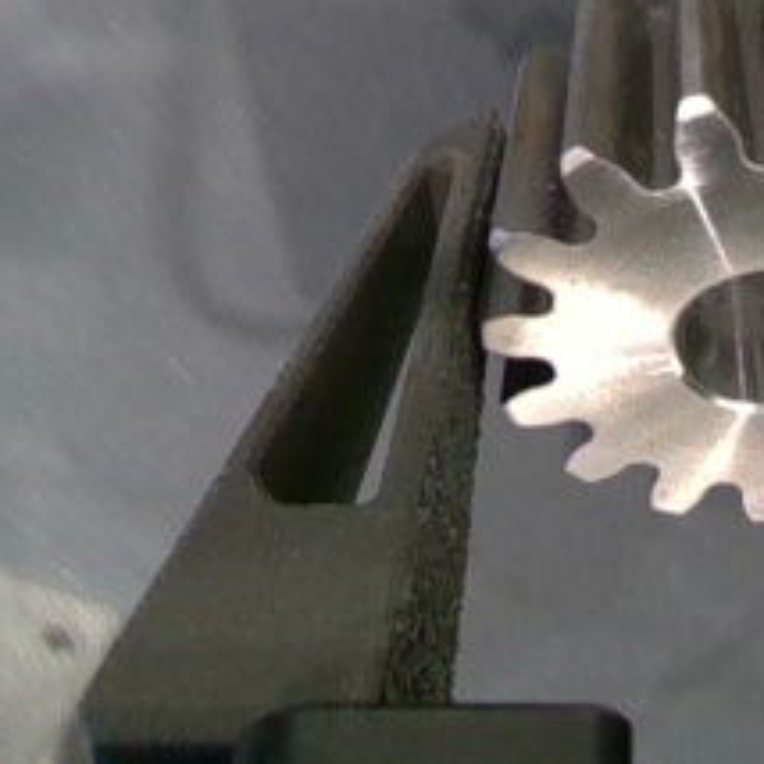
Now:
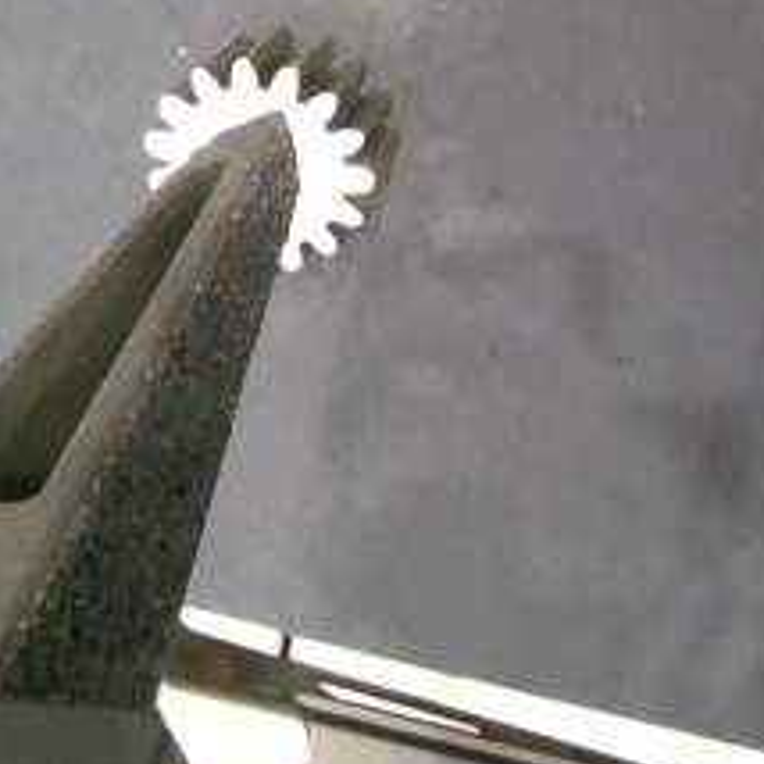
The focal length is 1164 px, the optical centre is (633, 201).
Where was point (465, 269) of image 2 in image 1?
out of view
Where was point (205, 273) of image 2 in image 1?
on the gripper
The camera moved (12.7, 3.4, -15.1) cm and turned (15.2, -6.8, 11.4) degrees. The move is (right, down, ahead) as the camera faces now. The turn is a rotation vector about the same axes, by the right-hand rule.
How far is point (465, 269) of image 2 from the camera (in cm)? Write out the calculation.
In image 1: out of view, so can't triangulate
Estimated depth ≈ 30.0 cm
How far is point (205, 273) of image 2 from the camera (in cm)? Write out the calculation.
In image 1: it moves with the camera, so can't triangulate
Estimated depth ≈ 10.0 cm
